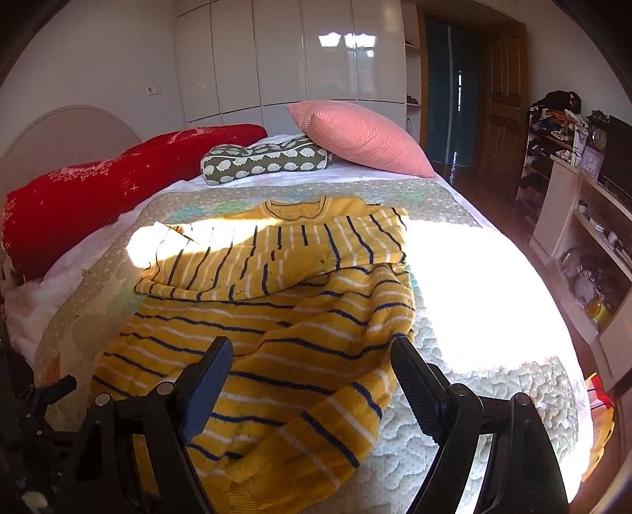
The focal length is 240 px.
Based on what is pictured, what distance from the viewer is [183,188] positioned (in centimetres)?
64.7

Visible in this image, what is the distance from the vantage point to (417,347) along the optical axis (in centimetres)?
22.9

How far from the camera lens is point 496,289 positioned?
276 millimetres

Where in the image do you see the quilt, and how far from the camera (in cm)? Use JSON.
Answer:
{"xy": [474, 297], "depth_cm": 27.0}

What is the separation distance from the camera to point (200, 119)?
1879 mm

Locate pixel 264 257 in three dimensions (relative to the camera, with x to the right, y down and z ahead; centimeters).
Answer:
(-6.3, -2.0, 32.7)

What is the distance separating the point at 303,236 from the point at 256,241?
77mm

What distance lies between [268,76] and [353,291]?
2.185m

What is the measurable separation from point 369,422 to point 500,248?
1.261 feet

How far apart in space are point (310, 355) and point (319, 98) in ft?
7.012

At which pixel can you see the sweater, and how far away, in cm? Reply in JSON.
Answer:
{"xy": [277, 328], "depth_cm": 24.3}

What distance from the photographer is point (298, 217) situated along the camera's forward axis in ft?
1.495

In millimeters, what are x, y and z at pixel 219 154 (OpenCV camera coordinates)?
(-281, -362, 643)

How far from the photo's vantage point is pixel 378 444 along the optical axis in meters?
0.160

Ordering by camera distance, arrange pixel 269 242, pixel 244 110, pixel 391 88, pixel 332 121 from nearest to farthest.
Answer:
pixel 269 242, pixel 332 121, pixel 391 88, pixel 244 110

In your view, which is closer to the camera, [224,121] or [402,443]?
[402,443]

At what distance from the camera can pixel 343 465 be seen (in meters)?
0.134

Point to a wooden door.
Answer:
(506, 103)

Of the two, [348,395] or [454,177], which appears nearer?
[348,395]

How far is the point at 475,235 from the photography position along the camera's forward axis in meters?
0.365
